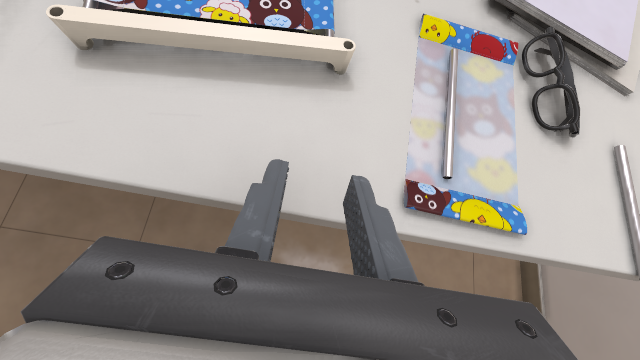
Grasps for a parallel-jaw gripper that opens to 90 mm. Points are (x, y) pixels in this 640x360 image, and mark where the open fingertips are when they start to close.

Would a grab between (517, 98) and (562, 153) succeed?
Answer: No

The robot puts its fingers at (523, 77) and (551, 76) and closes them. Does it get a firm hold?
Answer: No

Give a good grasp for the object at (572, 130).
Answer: [[518, 75], [562, 100]]

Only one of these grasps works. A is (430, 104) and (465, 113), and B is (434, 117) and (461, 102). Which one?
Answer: A

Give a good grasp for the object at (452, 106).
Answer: [[435, 107], [460, 114]]

